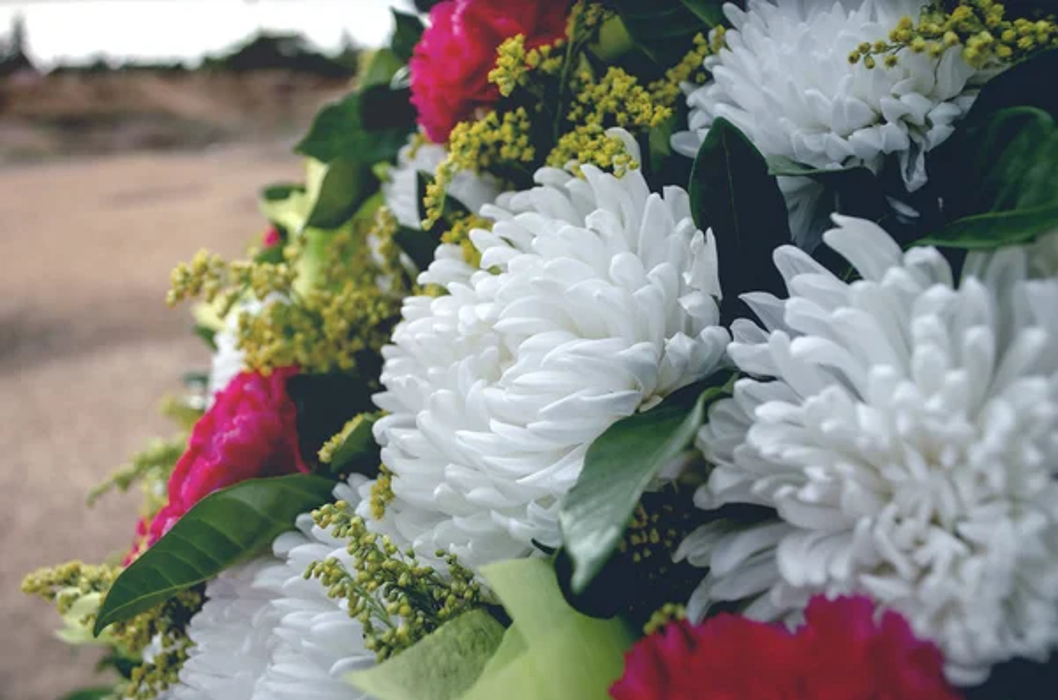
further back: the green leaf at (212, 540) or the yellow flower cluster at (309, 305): the yellow flower cluster
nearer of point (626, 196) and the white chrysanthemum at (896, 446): the white chrysanthemum at (896, 446)
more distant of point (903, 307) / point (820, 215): point (820, 215)
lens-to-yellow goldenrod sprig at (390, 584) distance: 38.3 cm
